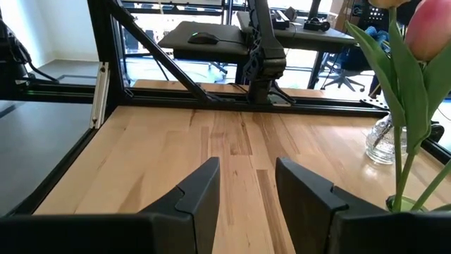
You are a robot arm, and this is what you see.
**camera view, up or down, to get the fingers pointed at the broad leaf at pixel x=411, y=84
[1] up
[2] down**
[1] up

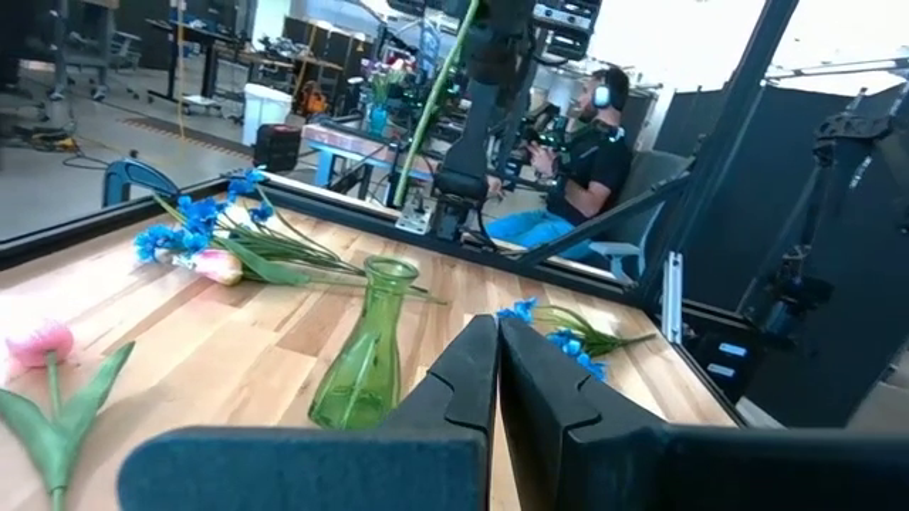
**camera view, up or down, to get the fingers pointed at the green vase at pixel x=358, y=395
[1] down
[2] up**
[1] down

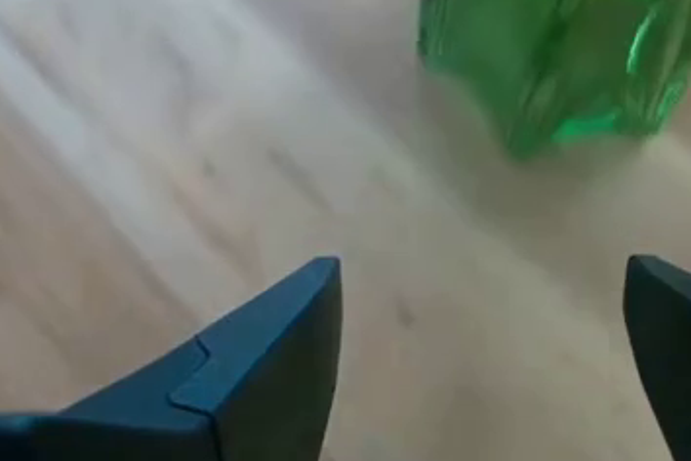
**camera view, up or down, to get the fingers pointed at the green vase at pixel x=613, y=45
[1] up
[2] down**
[1] up

